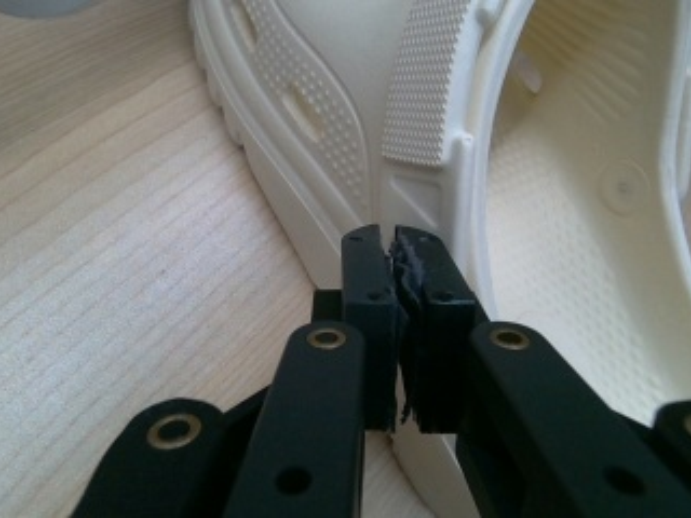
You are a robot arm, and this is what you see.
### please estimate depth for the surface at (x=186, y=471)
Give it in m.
0.053 m or so.

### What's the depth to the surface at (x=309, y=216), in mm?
135 mm from the camera.

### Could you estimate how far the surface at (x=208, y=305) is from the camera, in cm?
Depth: 14.3 cm.

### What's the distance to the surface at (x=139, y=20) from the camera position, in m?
Close to 0.168 m.

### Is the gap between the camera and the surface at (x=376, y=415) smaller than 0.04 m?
No

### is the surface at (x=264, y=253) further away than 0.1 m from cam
Yes

